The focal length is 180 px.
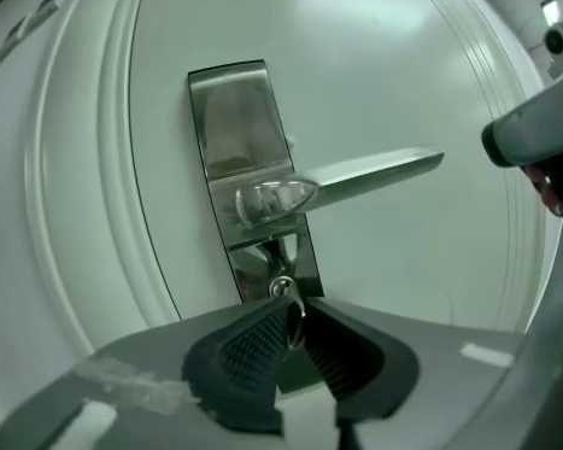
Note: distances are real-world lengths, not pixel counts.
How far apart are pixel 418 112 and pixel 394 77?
0.051m

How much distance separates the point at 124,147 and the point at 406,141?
0.262 meters

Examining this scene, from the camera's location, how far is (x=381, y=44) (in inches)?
5.40

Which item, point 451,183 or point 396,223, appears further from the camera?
point 451,183

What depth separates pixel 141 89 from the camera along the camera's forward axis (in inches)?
3.96

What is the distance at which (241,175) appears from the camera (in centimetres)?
12.8

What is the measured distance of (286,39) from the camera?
0.118 metres

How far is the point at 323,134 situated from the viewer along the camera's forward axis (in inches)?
5.49

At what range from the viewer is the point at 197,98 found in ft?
0.354

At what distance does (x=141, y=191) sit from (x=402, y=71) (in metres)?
0.297

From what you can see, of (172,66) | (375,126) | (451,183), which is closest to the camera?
(172,66)

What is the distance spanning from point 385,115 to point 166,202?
21.4 centimetres

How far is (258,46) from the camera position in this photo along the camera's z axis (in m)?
0.114

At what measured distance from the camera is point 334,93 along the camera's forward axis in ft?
0.446

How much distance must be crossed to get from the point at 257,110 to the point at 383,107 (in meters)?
0.133

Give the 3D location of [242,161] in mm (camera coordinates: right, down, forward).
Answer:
(-29, -47, 127)

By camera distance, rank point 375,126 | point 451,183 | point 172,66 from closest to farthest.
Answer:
point 172,66
point 375,126
point 451,183

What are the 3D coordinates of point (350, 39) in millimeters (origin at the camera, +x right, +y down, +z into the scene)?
(74, -199, 130)

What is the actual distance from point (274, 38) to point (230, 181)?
142mm

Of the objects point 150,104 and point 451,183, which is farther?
point 451,183

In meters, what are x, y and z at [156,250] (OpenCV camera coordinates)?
(-0.093, 0.021, 0.122)

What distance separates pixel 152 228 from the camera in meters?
0.119
